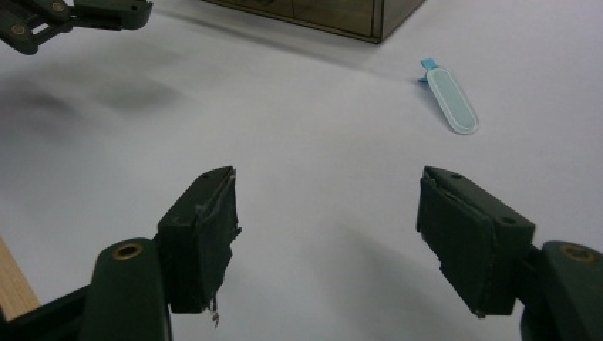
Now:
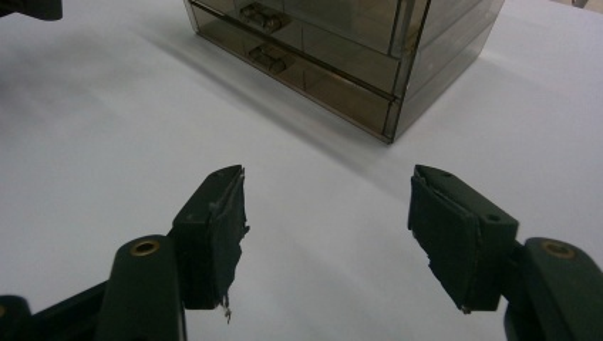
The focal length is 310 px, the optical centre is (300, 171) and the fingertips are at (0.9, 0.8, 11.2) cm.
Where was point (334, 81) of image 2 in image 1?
[322, 4]
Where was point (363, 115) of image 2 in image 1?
[350, 25]
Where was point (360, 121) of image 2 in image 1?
[347, 31]
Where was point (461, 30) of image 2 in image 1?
out of view
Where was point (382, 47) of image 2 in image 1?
out of view
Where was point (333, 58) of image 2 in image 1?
out of view
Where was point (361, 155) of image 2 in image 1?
[354, 56]
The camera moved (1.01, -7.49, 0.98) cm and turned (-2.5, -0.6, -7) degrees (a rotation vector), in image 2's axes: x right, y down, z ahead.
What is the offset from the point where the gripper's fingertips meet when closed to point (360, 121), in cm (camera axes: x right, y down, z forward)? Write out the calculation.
Same point in image 1: (347, 31)
Lens distortion: small
Corrected for the turn = (347, 31) rotated by (2.5, 0.6, 7) degrees = (369, 21)
Disparity in y = 21 - 121 = -100 px
Pixels from centre = 21 - 171 = -150 px
Depth = (focal length * move down - pixels from centre * move ahead) / disparity = (310 * (-7.49) - (-150) * 0.98) / (-100) = (-2321.9 - (-147)) / (-100) = -2174.9 / (-100) = 21.7 cm
Right of the camera = (x - centre x) * depth / focal length = (360 - 300) * 21.7 / 310 = 4.2 cm
Down from the camera = (y - centre y) * depth / focal length = (121 - 171) * 21.7 / 310 = -3.5 cm
Offset = (right, down, depth) - fingertips = (4.2, -3.5, 21.7) - (0.9, 0.8, 11.2) = (3.3, -4.3, 10.5) cm
Would the fingertips close on that exact spot? no
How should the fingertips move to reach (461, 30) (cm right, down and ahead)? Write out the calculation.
Same point in image 1: out of view, so can't triangulate
Depth ~ 18.4 cm
Right of the camera ~ 9.7 cm
Down from the camera ~ -8.5 cm
Offset = (right, down, depth) - fingertips = (9.7, -8.5, 18.4) - (0.9, 0.8, 11.2) = (8.8, -9.3, 7.2) cm
Would the fingertips close on that exact spot? no
